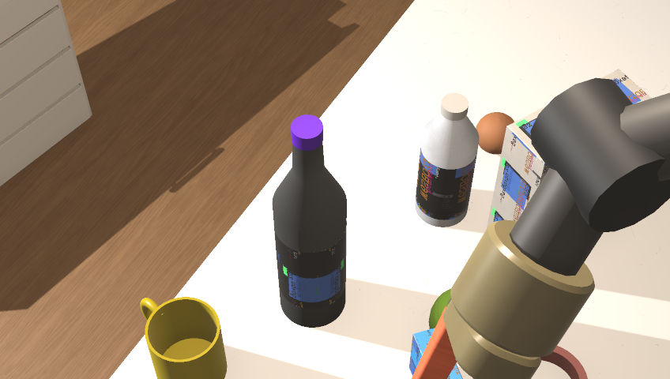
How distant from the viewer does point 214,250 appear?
1231 millimetres

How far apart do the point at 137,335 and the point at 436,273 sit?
1101 mm

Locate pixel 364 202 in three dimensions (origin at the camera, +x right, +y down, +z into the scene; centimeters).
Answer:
(3.7, 1.6, 127.5)

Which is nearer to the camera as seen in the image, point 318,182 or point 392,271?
point 318,182

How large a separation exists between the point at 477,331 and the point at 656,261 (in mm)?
682

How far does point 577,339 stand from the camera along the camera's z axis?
3.790 feet

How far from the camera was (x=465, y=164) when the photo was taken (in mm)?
1164

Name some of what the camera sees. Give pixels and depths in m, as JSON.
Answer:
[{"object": "mug", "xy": [184, 339], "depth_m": 1.150}]

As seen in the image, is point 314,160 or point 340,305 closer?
point 314,160

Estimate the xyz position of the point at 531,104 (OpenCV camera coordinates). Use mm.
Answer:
(264, -114, 1377)

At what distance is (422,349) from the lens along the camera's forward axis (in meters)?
1.063

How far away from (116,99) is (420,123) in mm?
1389

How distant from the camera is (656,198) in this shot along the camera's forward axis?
1.914 feet

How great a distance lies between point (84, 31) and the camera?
2.722m

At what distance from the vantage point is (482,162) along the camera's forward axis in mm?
1315

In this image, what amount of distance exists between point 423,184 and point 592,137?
645 mm

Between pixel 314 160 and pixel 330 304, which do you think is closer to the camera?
pixel 314 160

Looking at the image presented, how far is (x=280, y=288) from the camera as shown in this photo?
1.147 metres
